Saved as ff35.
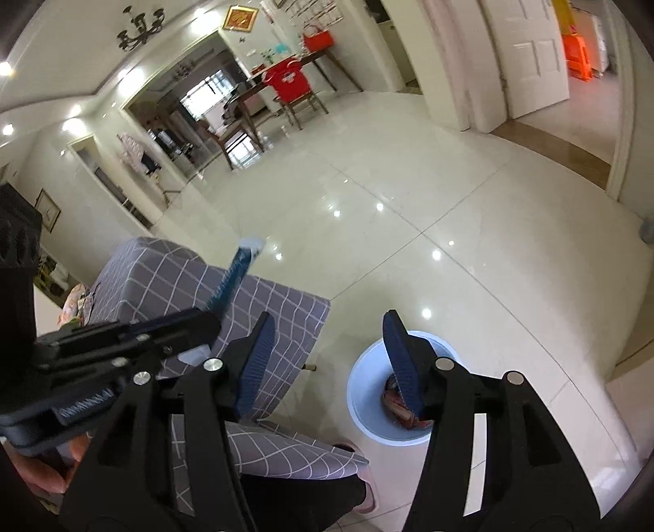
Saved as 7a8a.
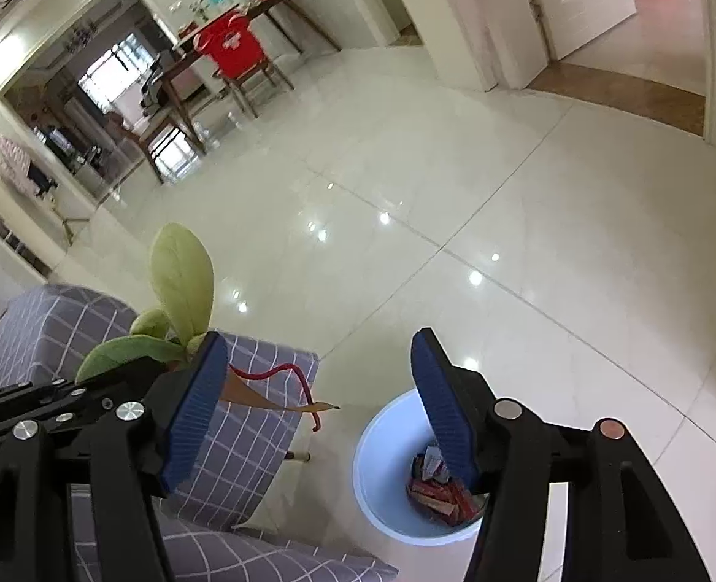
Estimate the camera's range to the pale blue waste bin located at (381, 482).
56.0 centimetres
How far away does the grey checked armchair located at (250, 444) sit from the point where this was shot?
42.9 centimetres
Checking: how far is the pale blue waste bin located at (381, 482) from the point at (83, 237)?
390.5 centimetres
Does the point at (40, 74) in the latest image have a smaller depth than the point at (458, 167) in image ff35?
no
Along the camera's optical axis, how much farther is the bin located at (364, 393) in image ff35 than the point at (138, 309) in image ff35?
30.3 centimetres
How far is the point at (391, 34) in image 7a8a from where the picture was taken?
213.7 centimetres
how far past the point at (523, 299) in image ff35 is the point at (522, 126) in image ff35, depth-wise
41.6 centimetres
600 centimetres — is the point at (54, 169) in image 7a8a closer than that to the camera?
yes
